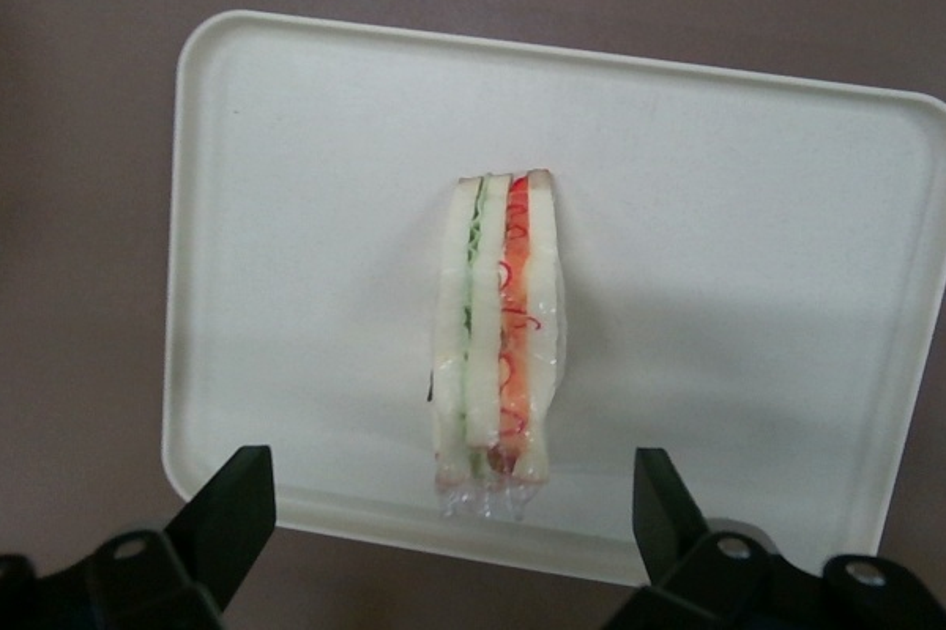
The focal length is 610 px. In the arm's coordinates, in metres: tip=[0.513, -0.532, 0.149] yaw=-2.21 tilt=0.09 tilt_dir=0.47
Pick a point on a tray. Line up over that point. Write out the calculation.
Tray: at (752, 266)
Where the gripper would land: (485, 372)
Error right in the picture ≈ 0.125 m
Error up in the picture ≈ 0.029 m
Picture right, in the arm's axes = (cos(yaw), sin(yaw)) = (cos(-2.21), sin(-2.21)) = (-0.597, -0.803)
Picture up, in the arm's axes = (-sin(yaw), cos(yaw)) = (0.803, -0.597)
Move = error right · picture right + error up · picture up = 0.125 · (-0.597, -0.803) + 0.029 · (0.803, -0.597) = (-0.051, -0.118) m
New position = tip + move = (0.513, -0.532) + (-0.051, -0.118) = (0.462, -0.650) m
Length of the move = √((-0.051)² + (-0.118)²) = 0.129 m
Already lined up (within 0.02 m)? 0.129 ≥ 0.02, so no
